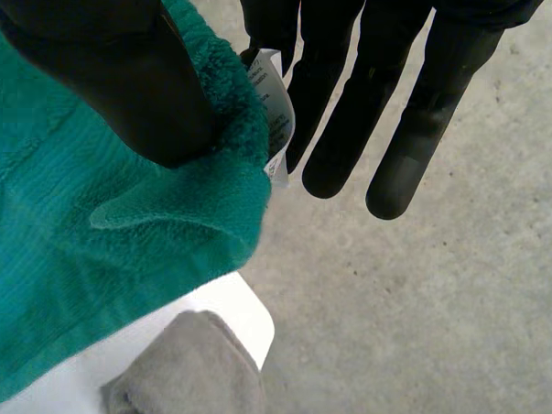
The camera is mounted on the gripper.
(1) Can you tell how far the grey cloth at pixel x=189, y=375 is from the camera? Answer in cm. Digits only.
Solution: 41.4
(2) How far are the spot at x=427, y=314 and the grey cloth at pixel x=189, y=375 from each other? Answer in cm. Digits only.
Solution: 50.7
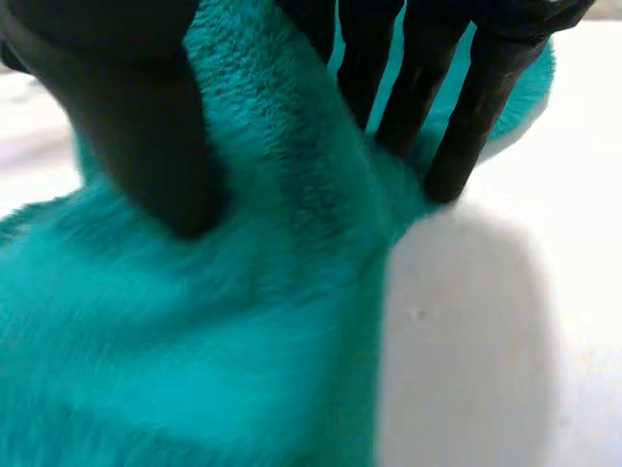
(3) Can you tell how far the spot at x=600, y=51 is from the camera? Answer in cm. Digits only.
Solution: 37.8
